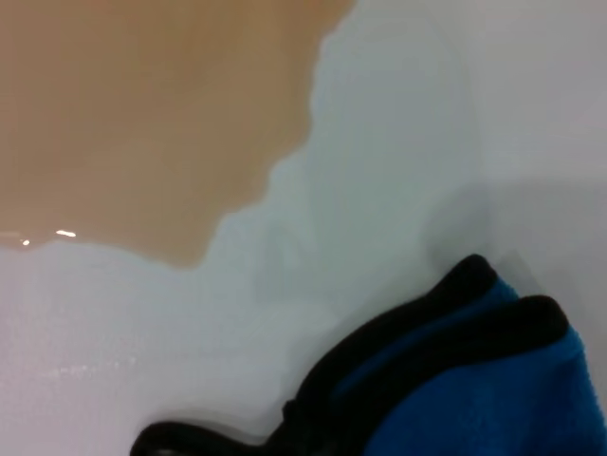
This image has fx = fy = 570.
Operator: What distance is the spot at (474,198) from the camera at? [inches] Number only.
Robot: 8.2
Operator: Between the spot at (329,337) and the spot at (464,270), how far is it? [inches] Number only.
Robot: 2.2
Operator: How far away from the viewer does the spot at (319,108) sit? [inches] Number only.
Robot: 7.9
Operator: How far is the spot at (36,407) from me, looking through this camera? [inches] Number only.
Robot: 7.6
Operator: Can you tell how far the spot at (464,270) is from the camera? [inches] Number only.
Robot: 8.2
Operator: Tell me the distance between the camera and the spot at (554,42). [inches] Number only.
Robot: 7.9
